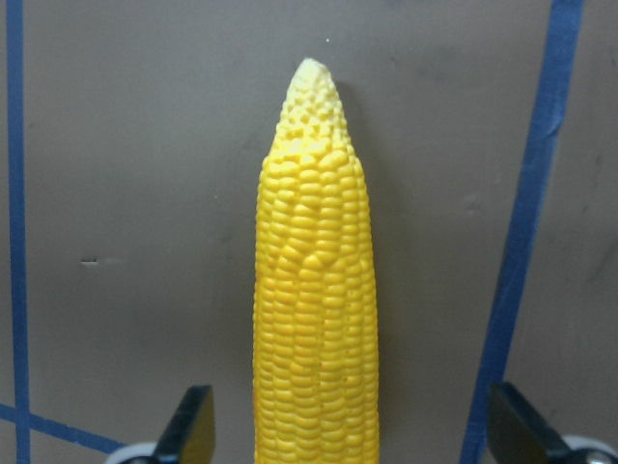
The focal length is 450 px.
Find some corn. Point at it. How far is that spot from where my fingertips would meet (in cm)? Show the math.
Where the fingertips would meet: at (346, 394), depth: about 16.0 cm
Corn: at (314, 306), depth: about 15.0 cm
Ahead = object depth - fingertip depth = 15.0 - 16.0 = -1.0 cm
Right of the fingertips: about -1.1 cm
Down from the fingertips: about -3.3 cm
Total distance = sqrt(ahead^2 + right^2 + down^2) = sqrt((-1.0)^2 + (-1.1)^2 + (-3.3)^2) = 3.6 cm
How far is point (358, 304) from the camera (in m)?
0.155
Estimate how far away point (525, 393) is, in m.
0.180
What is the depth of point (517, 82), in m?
0.162
